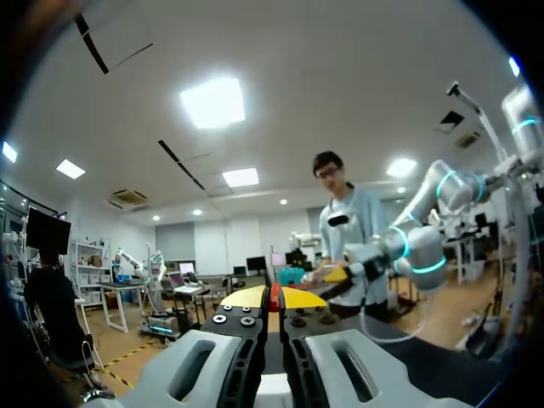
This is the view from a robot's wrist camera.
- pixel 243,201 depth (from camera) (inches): 163
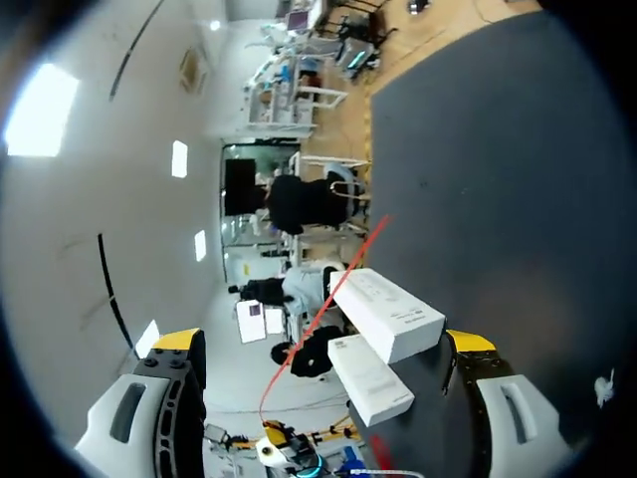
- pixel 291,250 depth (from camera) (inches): 83
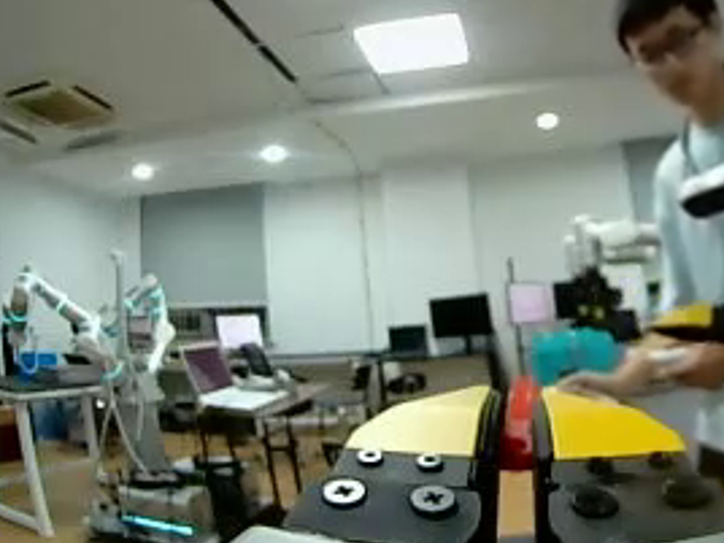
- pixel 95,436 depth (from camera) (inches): 140
